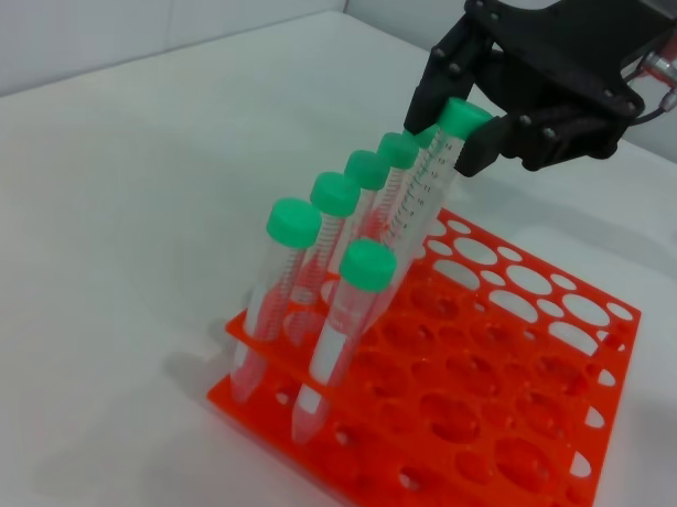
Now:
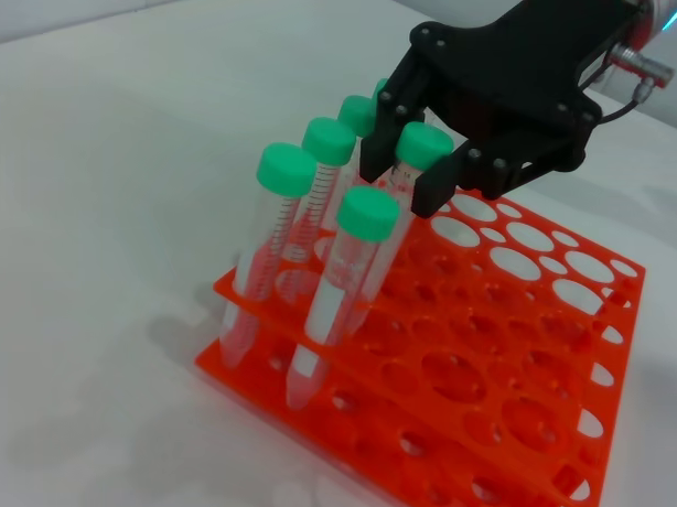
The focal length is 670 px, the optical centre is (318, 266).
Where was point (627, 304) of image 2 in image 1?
[622, 347]
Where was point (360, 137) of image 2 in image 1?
[364, 189]
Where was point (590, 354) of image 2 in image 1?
[582, 396]
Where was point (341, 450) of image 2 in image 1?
[342, 484]
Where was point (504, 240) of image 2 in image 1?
[503, 284]
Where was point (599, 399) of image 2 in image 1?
[589, 440]
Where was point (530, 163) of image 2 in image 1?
moved
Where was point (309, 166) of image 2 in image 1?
[315, 220]
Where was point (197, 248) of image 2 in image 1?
[211, 285]
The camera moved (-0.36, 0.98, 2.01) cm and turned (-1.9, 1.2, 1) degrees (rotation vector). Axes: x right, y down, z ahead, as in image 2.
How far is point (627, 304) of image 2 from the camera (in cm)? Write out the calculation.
Match in image 1: (622, 347)
Lens distortion: small
Corrected for the turn = (622, 347) rotated by (1.9, -1.2, -1) degrees = (605, 319)
Parallax in x = 605 - 627 = -22 px
Pixels from centre = 605 - 318 = 287 px
Depth = (focal length · move right - pixels from centre · move ahead) / parallax = (670 · (-0.36) - 287 · 2.01) / (-22) = (-241.2 - 576.87) / (-22) = -818.07 / (-22) = 37.2 cm
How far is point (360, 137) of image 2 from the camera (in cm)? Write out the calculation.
Match in image 1: (364, 189)
Lens distortion: small
Corrected for the turn = (364, 189) rotated by (1.9, -1.2, -1) degrees = (349, 166)
Parallax in y = 166 - 137 = 29 px
Pixels from centre = 166 - 266 = -100 px
Depth = (focal length · move down - pixels from centre · move ahead) / parallax = (670 · 0.98 - (-100) · 2.01) / 29 = (656.6 - (-201)) / 29 = 857.6 / 29 = 29.6 cm
